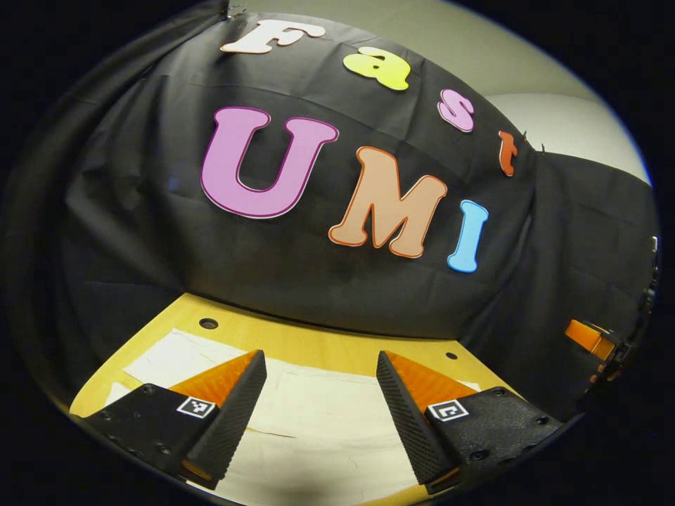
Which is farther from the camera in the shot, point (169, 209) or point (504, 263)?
point (504, 263)

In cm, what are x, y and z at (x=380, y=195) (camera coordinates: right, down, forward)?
(12.9, -19.2, 63.7)

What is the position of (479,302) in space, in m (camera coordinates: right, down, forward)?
(0.623, 0.240, 0.824)

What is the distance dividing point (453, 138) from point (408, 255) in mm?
542

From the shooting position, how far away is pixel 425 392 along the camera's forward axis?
0.09 m

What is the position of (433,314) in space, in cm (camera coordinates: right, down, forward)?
(37.2, 26.6, 78.3)

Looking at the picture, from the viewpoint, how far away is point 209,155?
0.48m

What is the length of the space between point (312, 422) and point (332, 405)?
0.232ft

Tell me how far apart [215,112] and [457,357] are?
126.7 centimetres

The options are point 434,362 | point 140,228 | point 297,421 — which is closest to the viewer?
point 297,421

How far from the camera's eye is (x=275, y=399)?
344 millimetres

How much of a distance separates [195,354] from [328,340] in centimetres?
39.4

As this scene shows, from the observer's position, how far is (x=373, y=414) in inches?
14.07

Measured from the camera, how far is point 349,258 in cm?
66.2

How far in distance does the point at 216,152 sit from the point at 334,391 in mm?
738

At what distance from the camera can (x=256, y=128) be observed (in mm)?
494

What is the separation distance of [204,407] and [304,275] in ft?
1.93

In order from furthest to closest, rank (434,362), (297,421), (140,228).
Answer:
1. (434,362)
2. (140,228)
3. (297,421)

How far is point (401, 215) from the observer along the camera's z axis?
66.9 cm

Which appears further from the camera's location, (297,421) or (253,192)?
(253,192)

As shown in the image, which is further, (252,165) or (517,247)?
(517,247)

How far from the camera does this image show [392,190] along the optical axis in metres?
0.64

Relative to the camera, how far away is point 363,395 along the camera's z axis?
1.389ft
